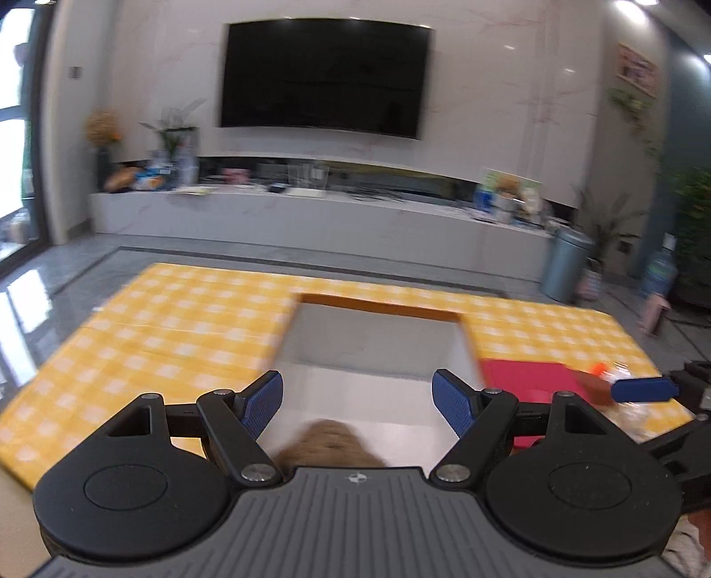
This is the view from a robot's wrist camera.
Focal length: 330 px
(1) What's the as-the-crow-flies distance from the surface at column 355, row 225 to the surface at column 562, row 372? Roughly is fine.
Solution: ~5 feet.
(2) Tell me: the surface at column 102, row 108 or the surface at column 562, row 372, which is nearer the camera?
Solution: The surface at column 562, row 372.
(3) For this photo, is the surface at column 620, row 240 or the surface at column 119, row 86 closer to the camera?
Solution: The surface at column 119, row 86.
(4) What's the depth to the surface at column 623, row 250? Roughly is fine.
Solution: ~7 feet.
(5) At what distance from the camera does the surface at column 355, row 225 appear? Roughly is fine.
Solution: ~6 feet.
